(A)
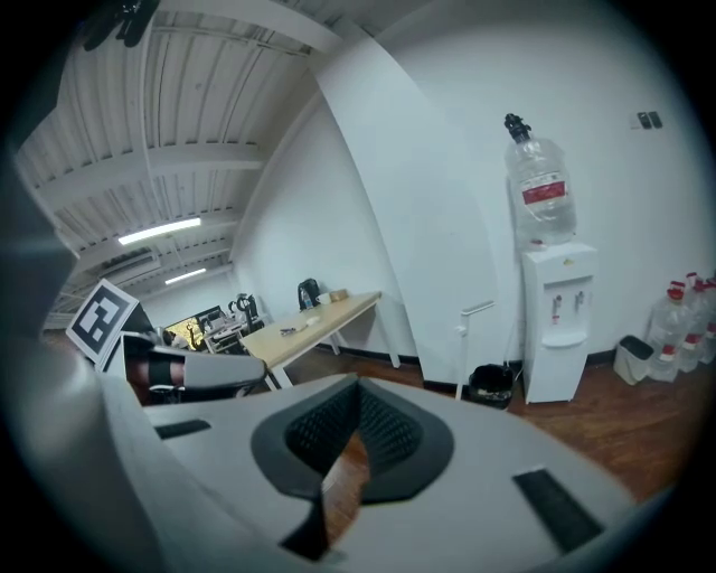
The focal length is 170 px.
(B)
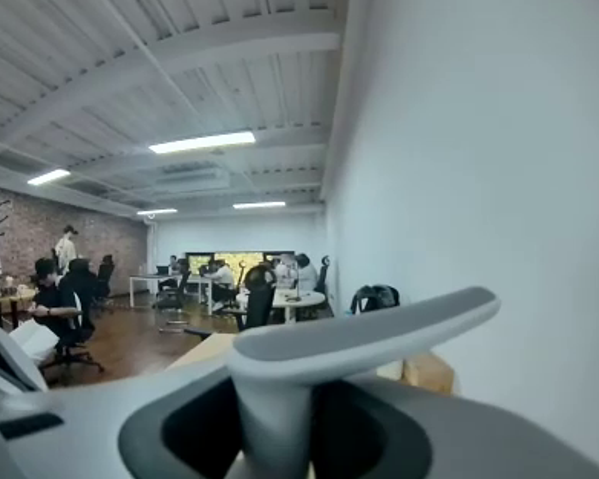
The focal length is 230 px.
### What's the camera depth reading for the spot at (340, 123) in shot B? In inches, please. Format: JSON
{"result_in": 92.3}

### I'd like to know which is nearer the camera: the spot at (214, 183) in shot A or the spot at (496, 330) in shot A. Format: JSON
{"result": "spot at (496, 330) in shot A"}

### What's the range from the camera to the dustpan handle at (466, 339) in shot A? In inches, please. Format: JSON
{"result_in": 18.2}

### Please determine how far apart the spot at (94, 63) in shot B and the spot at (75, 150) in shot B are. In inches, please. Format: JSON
{"result_in": 87.3}

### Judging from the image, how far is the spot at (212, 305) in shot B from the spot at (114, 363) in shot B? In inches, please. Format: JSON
{"result_in": 95.4}

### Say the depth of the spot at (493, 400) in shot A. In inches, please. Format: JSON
{"result_in": 23.4}

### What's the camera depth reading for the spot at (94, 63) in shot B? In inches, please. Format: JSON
{"result_in": 53.3}

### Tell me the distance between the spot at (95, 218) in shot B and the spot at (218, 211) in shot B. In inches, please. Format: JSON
{"result_in": 111.9}

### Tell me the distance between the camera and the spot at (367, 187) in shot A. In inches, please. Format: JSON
{"result_in": 36.1}

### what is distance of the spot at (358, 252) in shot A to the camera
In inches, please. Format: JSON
{"result_in": 56.7}

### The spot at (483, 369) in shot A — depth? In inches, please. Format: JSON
{"result_in": 29.8}

